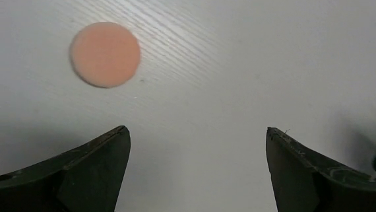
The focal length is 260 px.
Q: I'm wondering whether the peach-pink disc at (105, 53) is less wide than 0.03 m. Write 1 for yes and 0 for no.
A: 0
